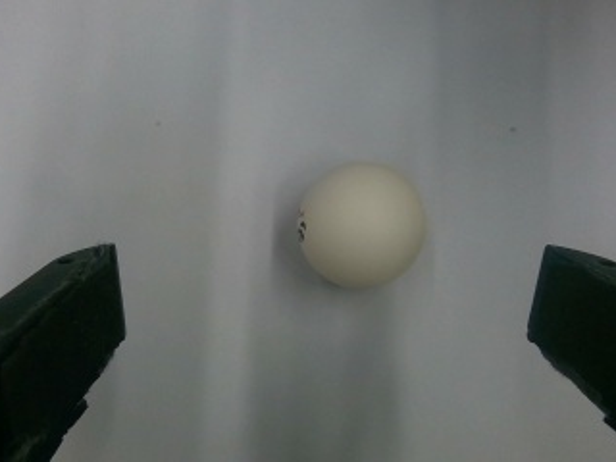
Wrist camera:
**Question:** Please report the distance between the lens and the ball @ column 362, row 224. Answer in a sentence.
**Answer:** The ball @ column 362, row 224 has a depth from the camera of 12 centimeters.

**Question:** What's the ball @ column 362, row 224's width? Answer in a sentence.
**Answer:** To fit around the ball @ column 362, row 224, the fingers should spread 4 centimeters.

